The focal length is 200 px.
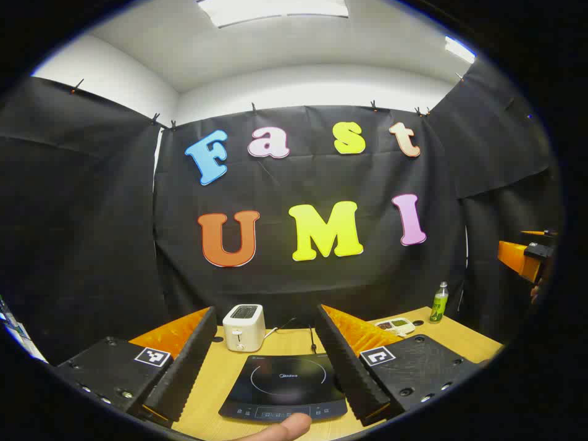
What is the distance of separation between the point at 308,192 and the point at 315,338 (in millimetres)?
758

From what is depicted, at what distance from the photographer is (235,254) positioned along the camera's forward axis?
0.89m

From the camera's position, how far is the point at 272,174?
3.220ft

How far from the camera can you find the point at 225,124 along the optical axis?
105.1cm

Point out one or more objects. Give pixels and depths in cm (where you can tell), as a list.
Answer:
- toaster [244,327]: 53.5 cm
- table [222,375]
- induction cooktop [284,387]

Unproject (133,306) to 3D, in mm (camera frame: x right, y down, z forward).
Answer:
(-722, 457, 599)

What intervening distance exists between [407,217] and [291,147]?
2.447 ft

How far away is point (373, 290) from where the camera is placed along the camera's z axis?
852mm

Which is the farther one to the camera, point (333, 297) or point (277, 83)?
point (277, 83)

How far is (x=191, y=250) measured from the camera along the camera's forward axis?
86.6 centimetres

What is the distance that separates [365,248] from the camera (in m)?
0.90

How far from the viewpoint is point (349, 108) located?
3.514 feet

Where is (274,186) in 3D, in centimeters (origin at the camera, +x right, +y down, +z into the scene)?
(-9.5, -19.5, 96.9)

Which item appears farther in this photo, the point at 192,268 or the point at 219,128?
the point at 219,128

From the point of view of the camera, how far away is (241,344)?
0.52m

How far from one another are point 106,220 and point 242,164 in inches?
30.41

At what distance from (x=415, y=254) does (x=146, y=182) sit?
4.922ft
